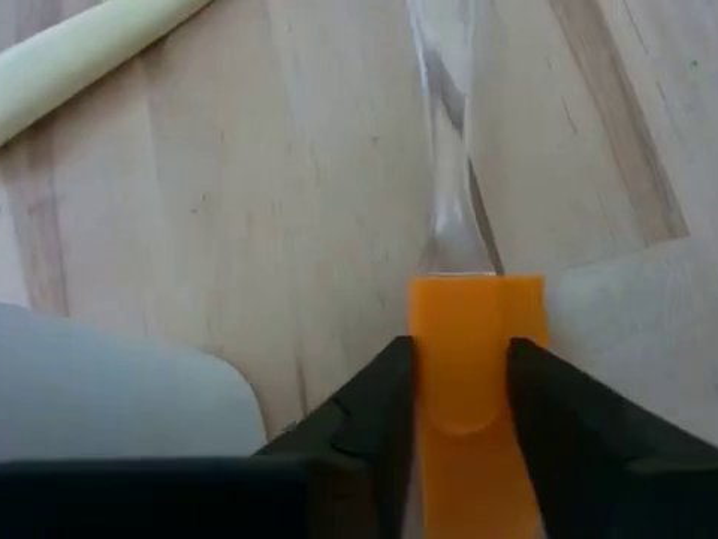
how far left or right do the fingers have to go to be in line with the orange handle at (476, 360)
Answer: 0.1 cm to the right
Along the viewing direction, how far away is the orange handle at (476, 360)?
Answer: 9.6 cm
